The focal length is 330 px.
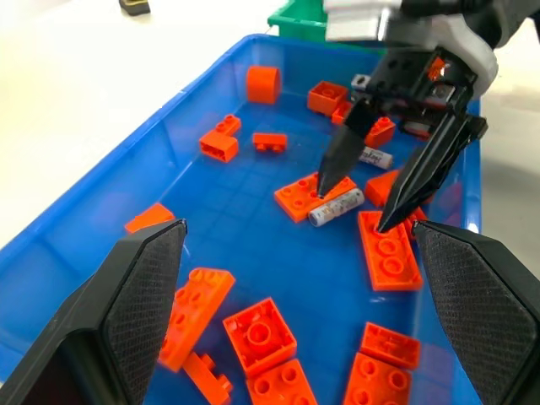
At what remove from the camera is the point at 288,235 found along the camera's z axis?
244 millimetres

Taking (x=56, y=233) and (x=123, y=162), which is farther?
(x=123, y=162)

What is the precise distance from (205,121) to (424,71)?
0.617 ft

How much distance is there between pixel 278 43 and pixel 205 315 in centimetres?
28.2

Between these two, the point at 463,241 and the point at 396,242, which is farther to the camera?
the point at 396,242

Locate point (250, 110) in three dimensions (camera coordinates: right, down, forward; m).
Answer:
(-0.021, -0.102, 0.351)

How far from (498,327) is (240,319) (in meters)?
0.14

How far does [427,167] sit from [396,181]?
1.8 centimetres

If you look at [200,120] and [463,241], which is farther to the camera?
[200,120]

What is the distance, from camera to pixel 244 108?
0.35 meters

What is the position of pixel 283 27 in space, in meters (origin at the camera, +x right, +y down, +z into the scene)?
(0.014, -0.190, 0.346)

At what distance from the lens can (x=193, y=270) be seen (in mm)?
205

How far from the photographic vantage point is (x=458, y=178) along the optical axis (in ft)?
0.62

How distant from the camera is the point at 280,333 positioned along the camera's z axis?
0.18m

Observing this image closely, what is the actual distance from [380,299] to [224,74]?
240 mm

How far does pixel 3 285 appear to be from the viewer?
166mm

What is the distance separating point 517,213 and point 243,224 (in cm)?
20.9

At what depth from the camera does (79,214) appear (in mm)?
201

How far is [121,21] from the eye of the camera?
55.2 centimetres

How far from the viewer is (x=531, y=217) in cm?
24.6

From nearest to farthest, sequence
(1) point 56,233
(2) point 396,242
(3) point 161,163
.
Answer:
1. (1) point 56,233
2. (2) point 396,242
3. (3) point 161,163

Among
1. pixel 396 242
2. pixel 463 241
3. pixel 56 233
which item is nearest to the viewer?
pixel 463 241

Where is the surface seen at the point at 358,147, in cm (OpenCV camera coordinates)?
(6.5, -4.4, 24.4)
